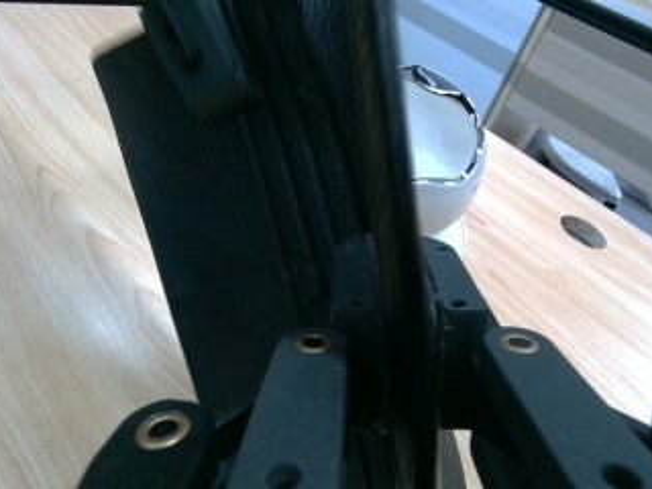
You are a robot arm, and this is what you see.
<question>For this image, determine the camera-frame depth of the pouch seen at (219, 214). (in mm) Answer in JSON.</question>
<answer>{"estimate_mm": 147}</answer>
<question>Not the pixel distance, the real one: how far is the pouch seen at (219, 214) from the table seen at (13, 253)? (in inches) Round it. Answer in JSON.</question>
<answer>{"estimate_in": 7}</answer>
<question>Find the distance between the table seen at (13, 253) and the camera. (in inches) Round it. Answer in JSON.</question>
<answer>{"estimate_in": 10}</answer>
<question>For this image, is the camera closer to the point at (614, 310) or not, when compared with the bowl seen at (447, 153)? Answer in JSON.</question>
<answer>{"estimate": false}</answer>
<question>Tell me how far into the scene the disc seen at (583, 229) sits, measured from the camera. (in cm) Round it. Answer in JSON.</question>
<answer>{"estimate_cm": 43}</answer>
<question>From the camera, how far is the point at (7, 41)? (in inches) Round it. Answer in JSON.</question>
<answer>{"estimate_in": 16}</answer>
